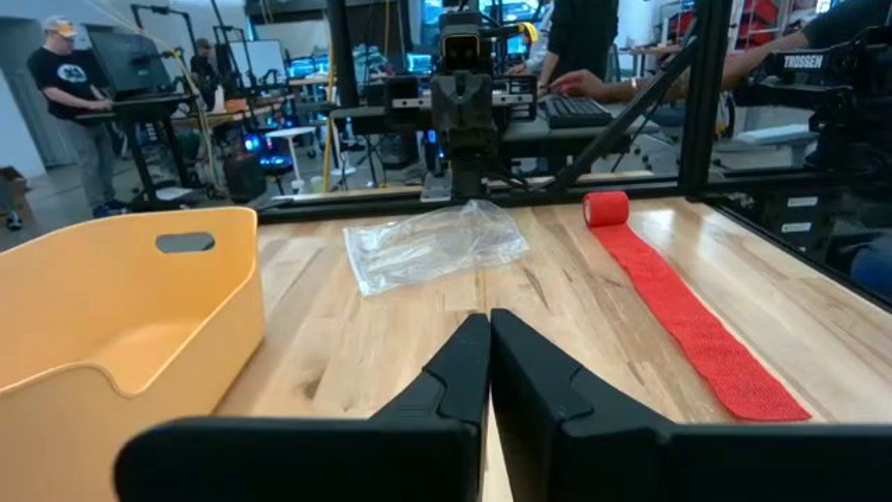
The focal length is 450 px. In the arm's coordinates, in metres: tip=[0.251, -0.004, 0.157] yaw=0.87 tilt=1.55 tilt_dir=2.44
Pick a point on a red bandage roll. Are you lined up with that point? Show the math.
Red bandage roll: pixel (750, 392)
Going straight down, the gripper lands: below the picture
Error right in the picture: about 0.195 m
Error up in the picture: about 0.172 m
Picture right, in the arm's axes = (cos(yaw), sin(yaw)) = (cos(0.87), sin(0.87)) = (0.645, 0.764)
Picture up, in the arm's axes = (-sin(yaw), cos(yaw)) = (-0.764, 0.645)
Move = error right * picture right + error up * picture up = 0.195 * (0.645, 0.764) + 0.172 * (-0.764, 0.645) = (-0.006, 0.260) m
Target = tip + move = (0.251, -0.004) + (-0.006, 0.260) = (0.245, 0.256) m
Length of the move = sqrt((-0.006)^2 + 0.260^2) = 0.260 m
Lined up (within 0.02 m)? 0.260 >= 0.02, so no
